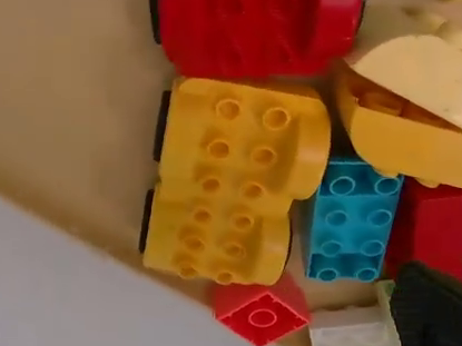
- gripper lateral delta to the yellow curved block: 3.2 inches to the right
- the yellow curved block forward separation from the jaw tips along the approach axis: 2.2 inches
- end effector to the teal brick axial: 2.7 inches
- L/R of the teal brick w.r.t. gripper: right
